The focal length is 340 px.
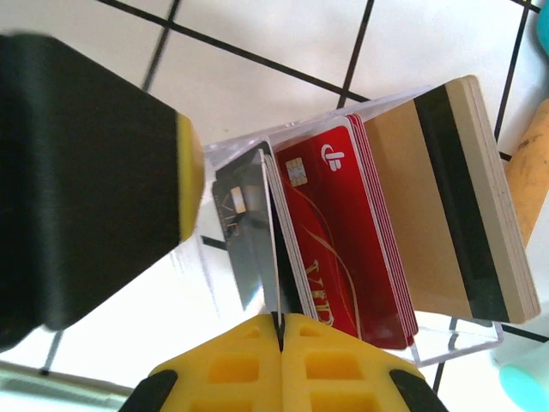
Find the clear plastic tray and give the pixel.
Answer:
(455, 340)

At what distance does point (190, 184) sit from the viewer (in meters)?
0.10

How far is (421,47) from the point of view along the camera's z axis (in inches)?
7.84

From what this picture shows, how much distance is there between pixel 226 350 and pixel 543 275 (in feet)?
0.73

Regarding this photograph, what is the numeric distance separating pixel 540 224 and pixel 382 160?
5.83 inches

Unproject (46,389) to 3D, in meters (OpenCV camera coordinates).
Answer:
(-0.104, 0.082, 0.154)

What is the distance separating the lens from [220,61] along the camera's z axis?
0.18 metres

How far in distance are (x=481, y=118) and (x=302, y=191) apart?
0.209 ft

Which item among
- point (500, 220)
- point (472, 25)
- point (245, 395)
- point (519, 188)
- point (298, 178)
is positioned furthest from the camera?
point (472, 25)

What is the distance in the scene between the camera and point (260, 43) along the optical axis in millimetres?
181

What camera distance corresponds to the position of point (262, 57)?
0.593ft

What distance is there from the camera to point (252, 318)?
8.6 cm

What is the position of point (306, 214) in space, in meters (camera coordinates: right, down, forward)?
(0.012, 0.002, 0.129)

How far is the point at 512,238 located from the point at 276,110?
12.2cm

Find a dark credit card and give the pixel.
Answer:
[253, 232]

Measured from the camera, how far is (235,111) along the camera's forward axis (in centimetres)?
17.7

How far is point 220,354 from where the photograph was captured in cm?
7.0

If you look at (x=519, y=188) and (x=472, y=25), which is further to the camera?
(x=472, y=25)

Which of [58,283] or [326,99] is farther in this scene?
[326,99]
